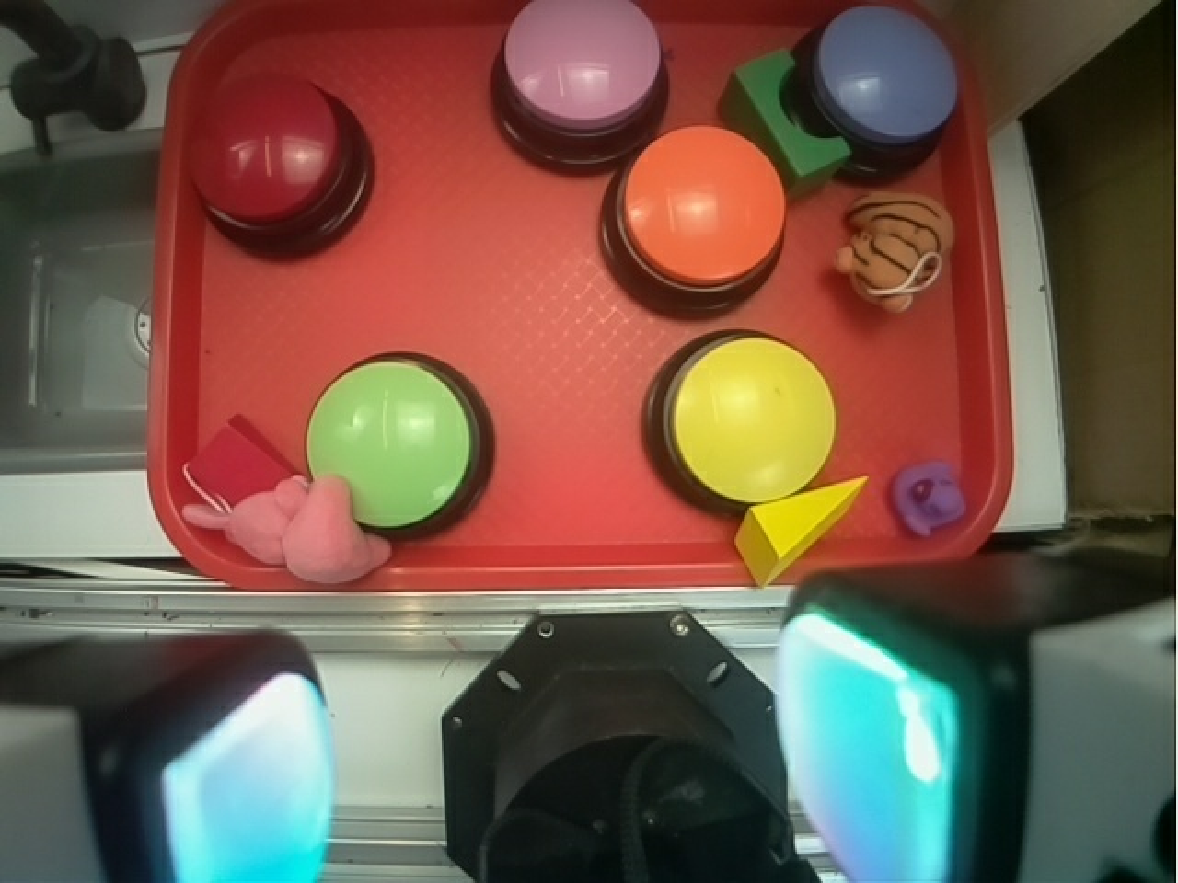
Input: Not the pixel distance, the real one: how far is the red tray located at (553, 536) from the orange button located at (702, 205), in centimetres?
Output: 16.6 centimetres.
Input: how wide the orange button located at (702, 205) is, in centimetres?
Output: 7.6 centimetres.
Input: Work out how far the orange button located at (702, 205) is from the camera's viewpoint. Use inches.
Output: 10.4 inches.
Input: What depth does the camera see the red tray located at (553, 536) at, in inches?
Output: 11.6 inches.
